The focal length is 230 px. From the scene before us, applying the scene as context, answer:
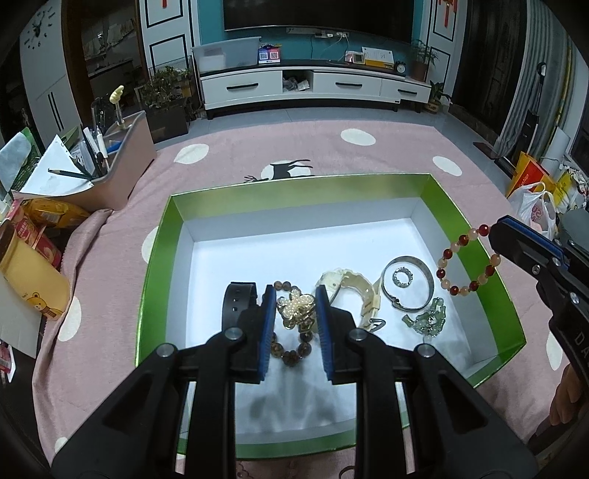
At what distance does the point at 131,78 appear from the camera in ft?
6.964

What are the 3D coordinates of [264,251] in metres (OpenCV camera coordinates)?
(-0.031, 0.019, 0.234)

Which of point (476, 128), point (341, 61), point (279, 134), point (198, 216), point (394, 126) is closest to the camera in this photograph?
point (198, 216)

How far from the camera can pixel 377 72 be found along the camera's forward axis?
55.62 inches

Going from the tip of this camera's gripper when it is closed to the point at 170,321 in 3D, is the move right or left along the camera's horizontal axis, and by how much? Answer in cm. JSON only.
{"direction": "left", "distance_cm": 9.9}

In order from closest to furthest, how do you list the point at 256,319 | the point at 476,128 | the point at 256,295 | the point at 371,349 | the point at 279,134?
the point at 371,349 < the point at 256,319 < the point at 256,295 < the point at 279,134 < the point at 476,128

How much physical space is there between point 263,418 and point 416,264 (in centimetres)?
21.1

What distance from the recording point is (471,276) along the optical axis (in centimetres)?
16.3

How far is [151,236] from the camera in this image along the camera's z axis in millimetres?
248

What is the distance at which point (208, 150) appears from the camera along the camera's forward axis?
372 millimetres

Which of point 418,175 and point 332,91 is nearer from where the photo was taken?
point 418,175

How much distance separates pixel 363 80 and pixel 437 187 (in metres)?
1.781

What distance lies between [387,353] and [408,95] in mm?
2257

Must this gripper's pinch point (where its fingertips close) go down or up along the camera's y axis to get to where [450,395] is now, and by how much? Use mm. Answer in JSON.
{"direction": "down", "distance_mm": 16}

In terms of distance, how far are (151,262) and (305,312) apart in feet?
0.377

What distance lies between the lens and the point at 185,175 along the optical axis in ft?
1.076

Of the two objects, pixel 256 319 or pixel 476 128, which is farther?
pixel 476 128

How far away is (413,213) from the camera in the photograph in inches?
10.13

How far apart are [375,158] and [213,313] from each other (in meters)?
0.341

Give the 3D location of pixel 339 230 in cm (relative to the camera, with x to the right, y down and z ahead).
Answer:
(5.1, -0.3, 25.1)

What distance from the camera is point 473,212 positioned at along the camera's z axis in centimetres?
28.2

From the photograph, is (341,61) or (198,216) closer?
(198,216)

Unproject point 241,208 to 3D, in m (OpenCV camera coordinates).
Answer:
(-0.051, -0.024, 0.212)

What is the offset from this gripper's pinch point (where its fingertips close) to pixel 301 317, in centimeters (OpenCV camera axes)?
(0.4, 1.4, -0.7)

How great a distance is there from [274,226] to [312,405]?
177 mm

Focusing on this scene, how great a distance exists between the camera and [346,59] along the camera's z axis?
1525 mm

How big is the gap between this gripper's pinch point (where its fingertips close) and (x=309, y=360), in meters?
0.079
